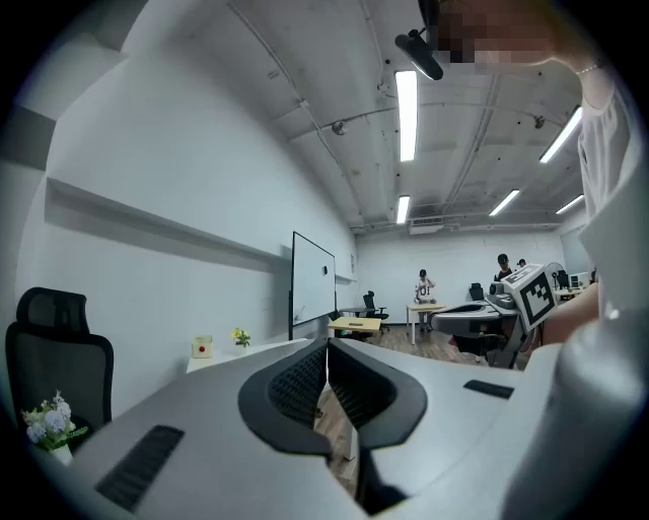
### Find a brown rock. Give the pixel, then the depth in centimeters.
The camera can't see the brown rock from here.

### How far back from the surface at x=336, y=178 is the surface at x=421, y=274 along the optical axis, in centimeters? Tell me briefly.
83 cm more distance.

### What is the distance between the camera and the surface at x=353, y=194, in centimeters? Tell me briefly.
349 cm, roughly.

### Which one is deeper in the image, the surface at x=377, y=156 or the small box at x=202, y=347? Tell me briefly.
The surface at x=377, y=156, I'd say.

